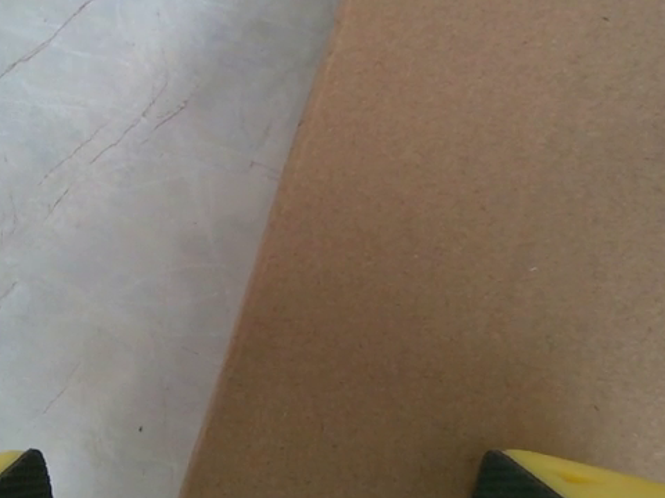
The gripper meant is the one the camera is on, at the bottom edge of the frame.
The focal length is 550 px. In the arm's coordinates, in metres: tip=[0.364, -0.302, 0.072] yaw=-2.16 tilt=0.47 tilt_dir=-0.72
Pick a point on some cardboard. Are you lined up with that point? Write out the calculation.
Cardboard: pixel (481, 278)
Spot straight below the gripper: (249, 409)
Error right in the picture: about 0.044 m
Error up in the picture: about 0.034 m
Picture right, in the arm's axes = (cos(yaw), sin(yaw)) = (cos(-2.16), sin(-2.16)) = (-0.556, -0.831)
Picture up, in the arm's axes = (-sin(yaw), cos(yaw)) = (0.831, -0.556)
Move = error right * picture right + error up * picture up = 0.044 * (-0.556, -0.831) + 0.034 * (0.831, -0.556) = (0.004, -0.055) m
Goal = tip + move = (0.364, -0.302) + (0.004, -0.055) = (0.368, -0.357) m
Length of the move = sqrt(0.004^2 + (-0.055)^2) = 0.055 m
Lined up (within 0.02 m)? 0.055 >= 0.02, so no
